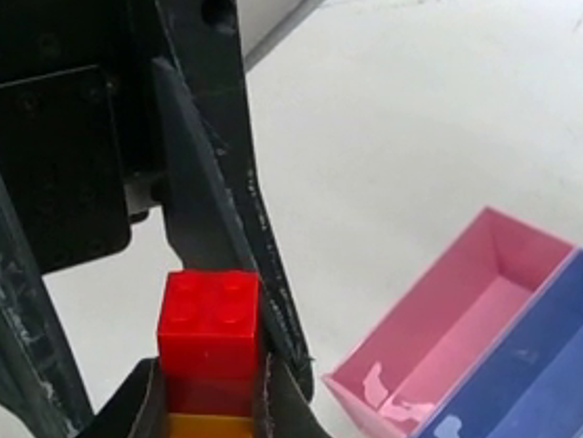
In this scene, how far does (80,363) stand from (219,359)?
0.62 m

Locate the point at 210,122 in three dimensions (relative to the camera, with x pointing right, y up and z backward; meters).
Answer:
(-0.016, 0.019, -0.168)

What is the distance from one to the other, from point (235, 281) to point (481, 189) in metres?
0.57

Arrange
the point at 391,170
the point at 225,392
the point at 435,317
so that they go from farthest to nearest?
the point at 391,170
the point at 435,317
the point at 225,392

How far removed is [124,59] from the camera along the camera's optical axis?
193 mm

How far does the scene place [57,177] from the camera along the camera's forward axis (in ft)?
0.64

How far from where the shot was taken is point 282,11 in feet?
3.48

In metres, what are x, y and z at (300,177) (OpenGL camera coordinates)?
(0.008, 0.038, -0.774)

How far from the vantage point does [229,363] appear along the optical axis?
0.13m

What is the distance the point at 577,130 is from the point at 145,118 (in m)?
0.55

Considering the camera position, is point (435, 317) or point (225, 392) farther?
point (435, 317)

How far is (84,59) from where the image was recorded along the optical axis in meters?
0.19

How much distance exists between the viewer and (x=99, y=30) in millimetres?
188

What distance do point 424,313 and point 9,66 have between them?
1.410 ft

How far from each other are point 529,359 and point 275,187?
32.0 centimetres

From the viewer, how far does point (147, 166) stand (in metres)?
0.20

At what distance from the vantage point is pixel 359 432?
57.8cm

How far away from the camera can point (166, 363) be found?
0.443 feet

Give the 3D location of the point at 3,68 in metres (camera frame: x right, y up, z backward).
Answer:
(-0.063, 0.033, -0.181)

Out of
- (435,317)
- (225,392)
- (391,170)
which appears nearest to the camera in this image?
(225,392)

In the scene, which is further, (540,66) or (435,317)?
(540,66)

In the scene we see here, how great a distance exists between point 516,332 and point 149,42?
38.4 cm
